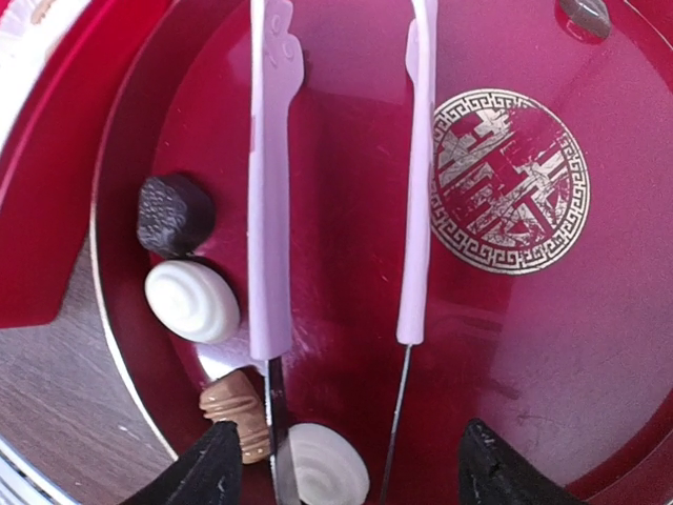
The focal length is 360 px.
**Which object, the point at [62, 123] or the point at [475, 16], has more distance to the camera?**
the point at [475, 16]

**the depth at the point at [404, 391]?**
11.3 cm

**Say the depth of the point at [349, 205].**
12.2 cm

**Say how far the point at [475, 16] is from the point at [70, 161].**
18.0 cm

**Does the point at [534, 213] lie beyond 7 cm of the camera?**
yes

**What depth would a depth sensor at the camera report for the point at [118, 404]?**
13.0 cm

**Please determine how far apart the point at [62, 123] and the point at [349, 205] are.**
11.5 cm

